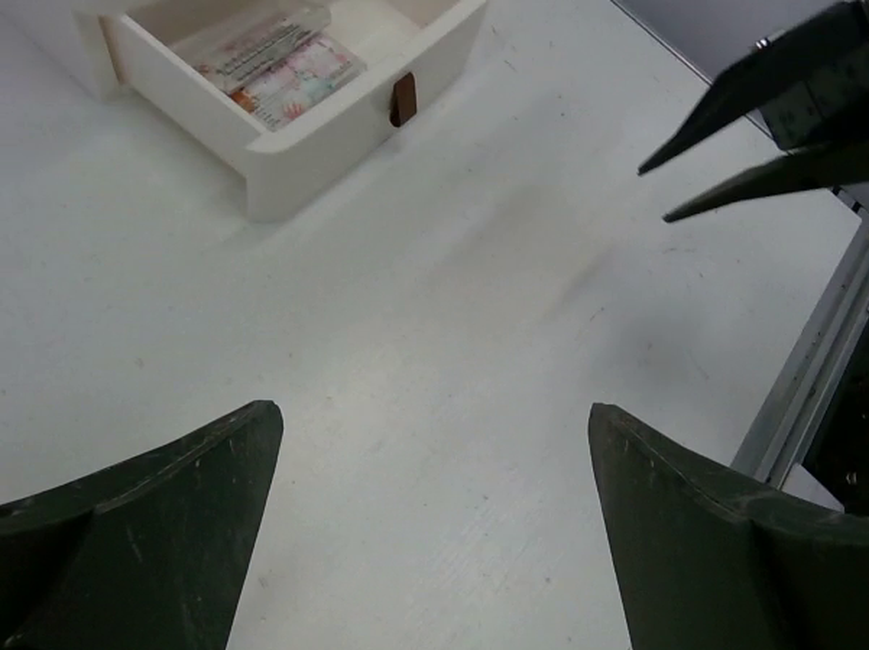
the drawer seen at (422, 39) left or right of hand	Left.
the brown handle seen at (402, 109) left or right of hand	Left.
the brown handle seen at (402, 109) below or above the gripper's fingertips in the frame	Above.
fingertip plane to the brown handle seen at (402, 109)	33 cm.
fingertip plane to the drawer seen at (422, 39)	36 cm.
